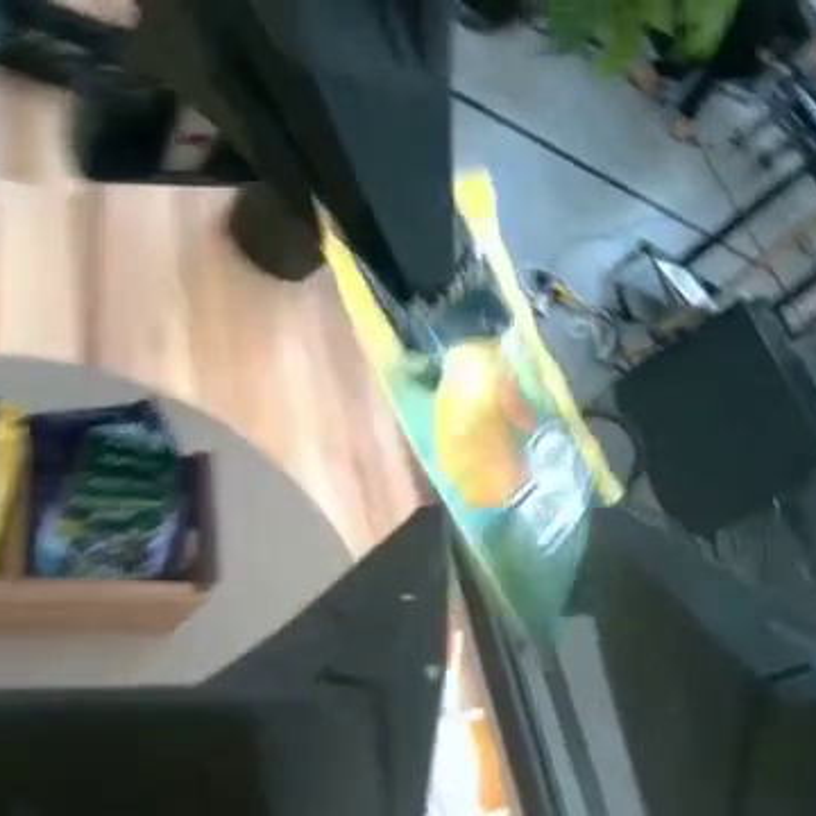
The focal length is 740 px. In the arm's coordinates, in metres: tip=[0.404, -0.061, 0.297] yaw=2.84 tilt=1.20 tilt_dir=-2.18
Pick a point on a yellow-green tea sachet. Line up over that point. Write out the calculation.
Yellow-green tea sachet: pixel (499, 443)
Going straight down, the gripper lands at: (493, 560)
Error right in the image ≈ -0.003 m
Error up in the image ≈ 0.019 m
Image right, in the arm's axes = (cos(yaw), sin(yaw)) = (cos(2.84), sin(2.84)) = (-0.955, 0.297)
Image up, in the arm's axes = (-sin(yaw), cos(yaw)) = (-0.297, -0.955)
Move = error right × image right + error up × image up = -0.003 × (-0.955, 0.297) + 0.019 × (-0.297, -0.955) = (-0.003, -0.019) m
Target = tip + move = (0.404, -0.061) + (-0.003, -0.019) = (0.401, -0.080) m
Distance to move = √((-0.003)² + (-0.019)²) = 0.019 m
Lined up to begin with (within 0.02 m)? 0.019 < 0.02, so yes
